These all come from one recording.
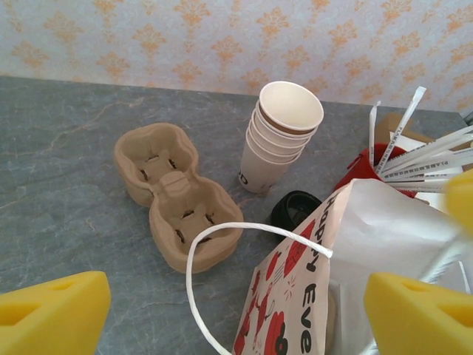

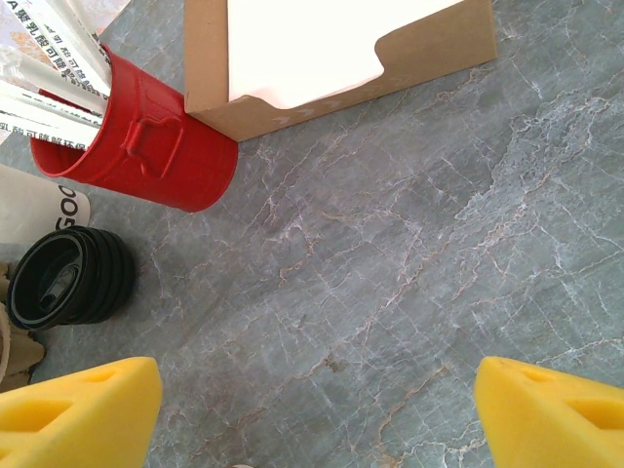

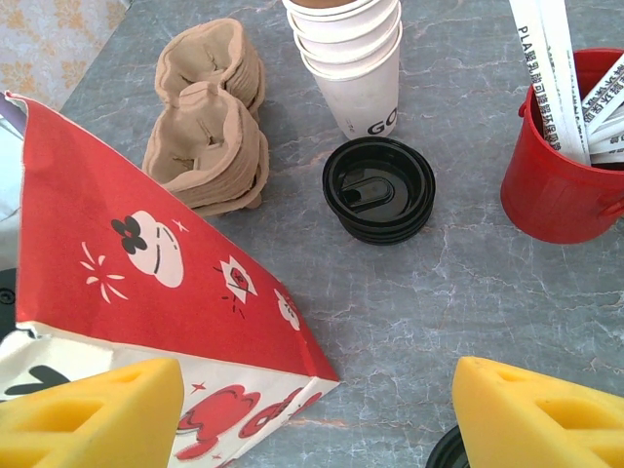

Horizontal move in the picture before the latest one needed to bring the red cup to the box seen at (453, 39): right.
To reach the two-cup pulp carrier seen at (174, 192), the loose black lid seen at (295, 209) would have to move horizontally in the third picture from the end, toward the left.
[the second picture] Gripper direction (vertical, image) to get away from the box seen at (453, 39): down.
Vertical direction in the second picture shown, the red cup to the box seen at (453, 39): up.
